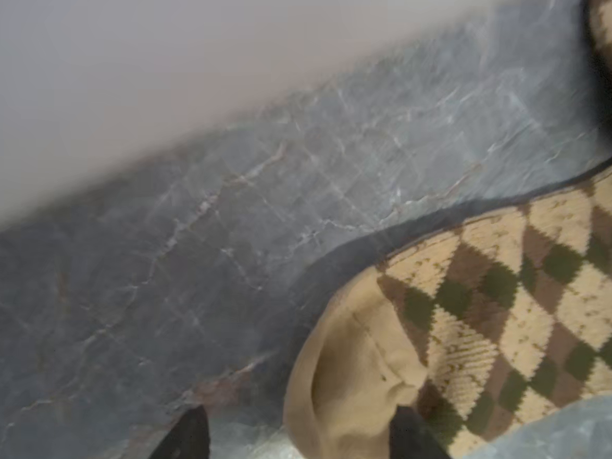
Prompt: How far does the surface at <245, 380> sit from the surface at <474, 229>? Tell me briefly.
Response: About 9.7 cm, straight-line.

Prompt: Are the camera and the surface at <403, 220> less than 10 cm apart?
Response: no

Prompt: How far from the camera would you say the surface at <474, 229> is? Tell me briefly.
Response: 13.1 cm or so.

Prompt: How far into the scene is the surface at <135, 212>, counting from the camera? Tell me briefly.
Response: About 11.9 cm.

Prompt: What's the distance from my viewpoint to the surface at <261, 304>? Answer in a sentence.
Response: It's about 12.4 cm away.

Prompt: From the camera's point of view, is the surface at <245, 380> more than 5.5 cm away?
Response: yes

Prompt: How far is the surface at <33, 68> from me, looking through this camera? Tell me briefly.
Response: 11.5 cm, roughly.

